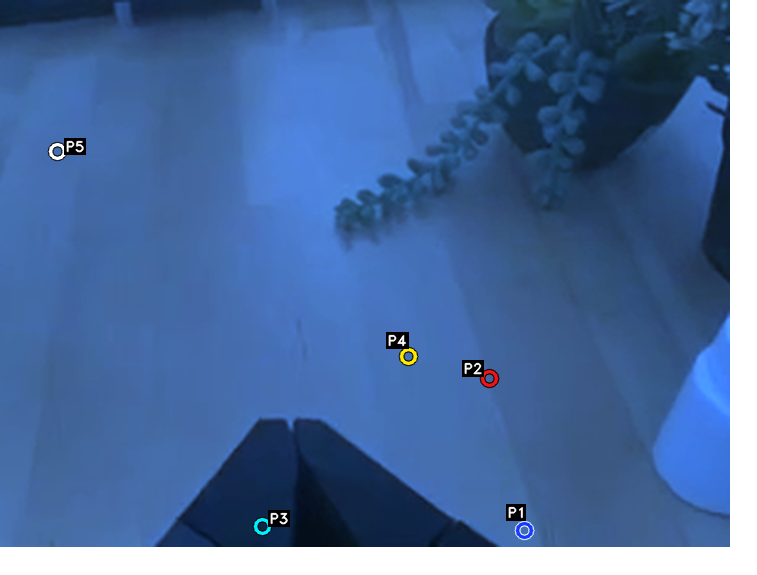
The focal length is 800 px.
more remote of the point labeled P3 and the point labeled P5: the point labeled P5
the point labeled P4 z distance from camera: 13.7 inches
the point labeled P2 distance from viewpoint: 13.4 inches
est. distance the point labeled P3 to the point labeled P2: 10.9 inches
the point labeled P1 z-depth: 11.4 inches
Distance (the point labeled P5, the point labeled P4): 9.9 inches
